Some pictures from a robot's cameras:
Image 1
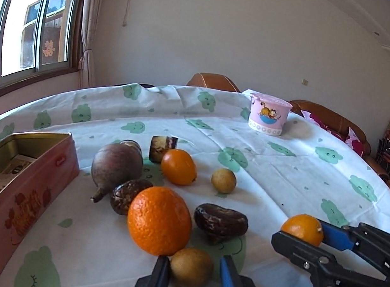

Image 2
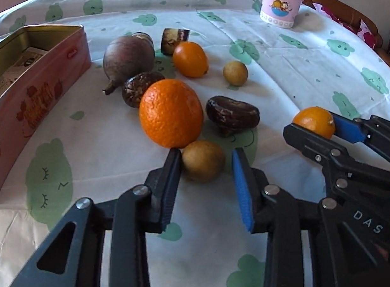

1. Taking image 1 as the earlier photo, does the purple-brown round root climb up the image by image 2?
yes
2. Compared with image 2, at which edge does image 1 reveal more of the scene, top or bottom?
top
